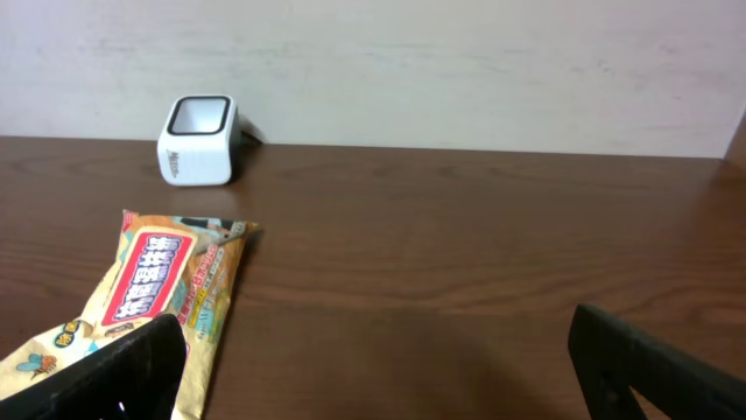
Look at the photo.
If the gripper ignored the item closer to the image's top edge, which of the scanner or the packet located at x=164, y=292 would it pick?
Answer: the packet
Counting everything to the gripper's right as seen by the camera, is the scanner one of the things counted?
Answer: no
Sweeping a ruler's edge top-to-bottom across the picture, which object does it meet first, the packet located at x=164, y=292 or the scanner?
Answer: the scanner
